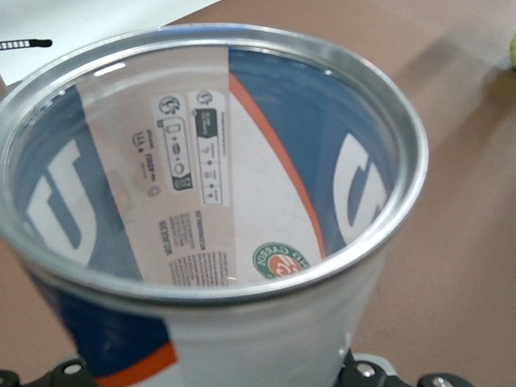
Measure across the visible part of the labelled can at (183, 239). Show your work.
Physical span ~ 9.7 cm
Endpoints: (61, 321), (401, 94)
Span in pixels = sqrt((401 - 61)**2 + (321 - 94)**2) = 409 px
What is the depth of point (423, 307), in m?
0.27
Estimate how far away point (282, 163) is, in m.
0.14
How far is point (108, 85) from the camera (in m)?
0.13
